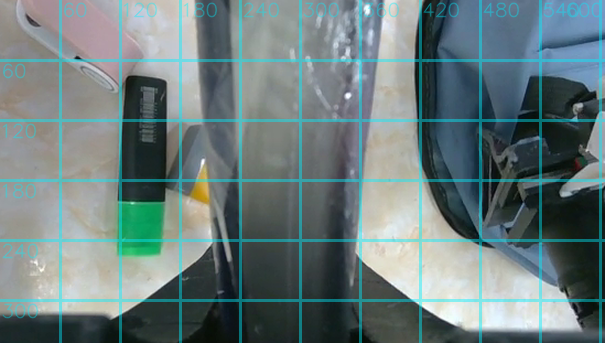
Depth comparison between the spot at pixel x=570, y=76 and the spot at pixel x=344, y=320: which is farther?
spot at pixel x=570, y=76
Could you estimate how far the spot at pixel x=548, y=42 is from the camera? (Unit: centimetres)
36.2
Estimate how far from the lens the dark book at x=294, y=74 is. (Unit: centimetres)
5.2
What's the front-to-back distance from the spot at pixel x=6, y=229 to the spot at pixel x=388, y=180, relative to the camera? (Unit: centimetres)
15.2
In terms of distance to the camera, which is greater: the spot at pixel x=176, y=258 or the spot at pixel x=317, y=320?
spot at pixel x=176, y=258
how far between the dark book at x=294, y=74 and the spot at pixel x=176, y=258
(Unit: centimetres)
26.9
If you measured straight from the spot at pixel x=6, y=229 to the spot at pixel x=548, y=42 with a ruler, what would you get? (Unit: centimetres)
38.3
